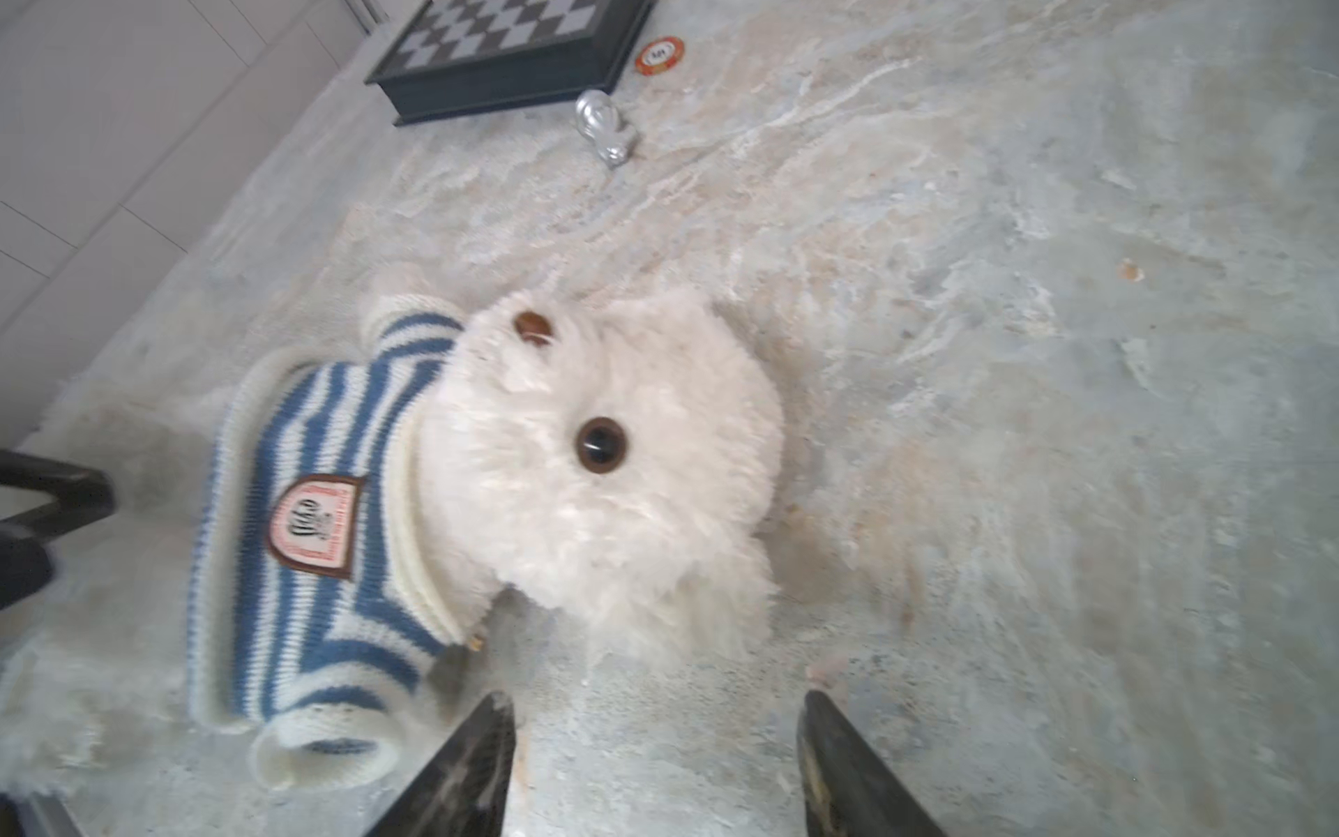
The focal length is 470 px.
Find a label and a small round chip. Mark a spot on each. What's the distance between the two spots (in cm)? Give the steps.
Label: pixel (314, 515), depth ≈ 16.6 cm
Small round chip: pixel (662, 54), depth ≈ 37.0 cm
Offset across the image ≈ 33.8 cm
Depth offset = 37.0 - 16.6 = 20.4 cm
Total distance = √(offset across the image² + depth offset²) = √(33.8² + 20.4²) = 39.5 cm
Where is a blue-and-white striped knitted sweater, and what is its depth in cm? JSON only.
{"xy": [314, 652], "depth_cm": 15.8}
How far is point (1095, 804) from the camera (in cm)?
13.8
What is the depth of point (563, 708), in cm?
19.5
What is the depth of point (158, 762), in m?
0.246
